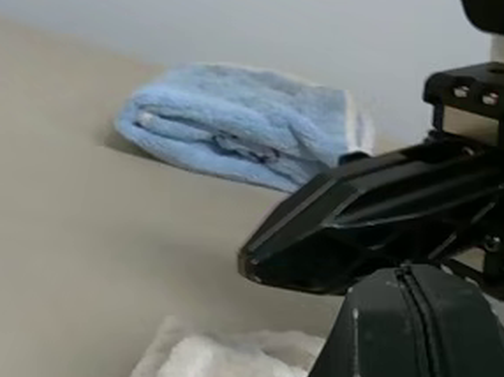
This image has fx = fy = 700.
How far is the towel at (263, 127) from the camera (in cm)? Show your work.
Actual size ≈ 15.0 cm
Edge pixels: (129, 99), (370, 150)
Size in the image = √((370 - 129)² + (150 - 99)²) = 246 px
Distance = focal length × actual size / size in the image = 700 × 15.0 / 246 = 42.7 cm
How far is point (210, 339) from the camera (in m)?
0.212
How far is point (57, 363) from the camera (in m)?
0.210
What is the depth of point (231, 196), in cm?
40.3
